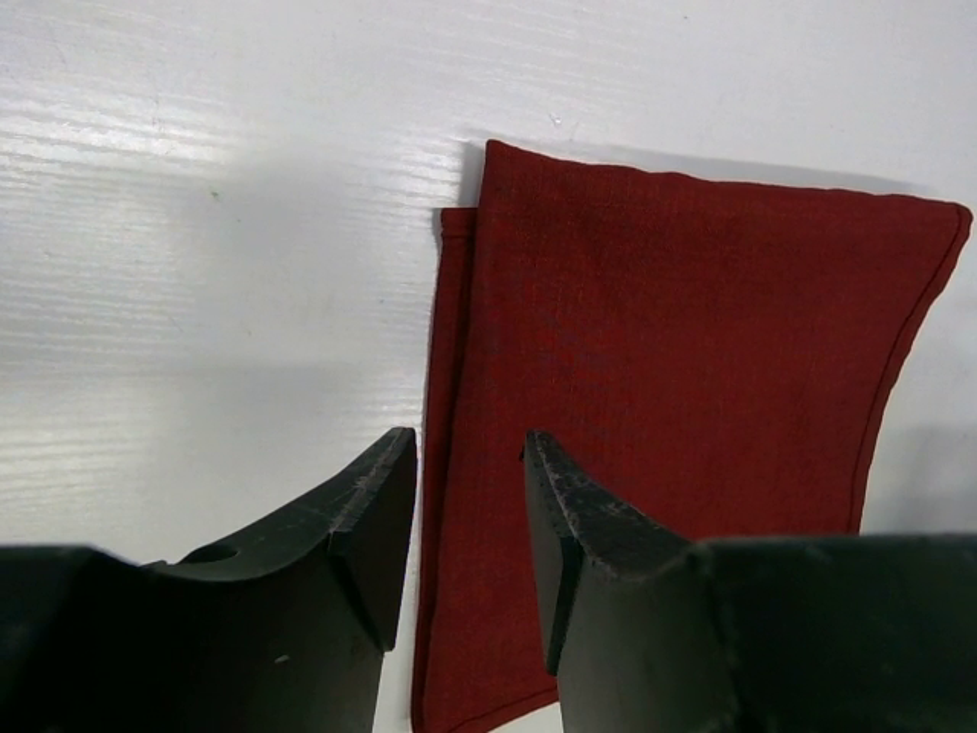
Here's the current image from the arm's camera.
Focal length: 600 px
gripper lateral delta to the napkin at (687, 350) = 4 in to the right.
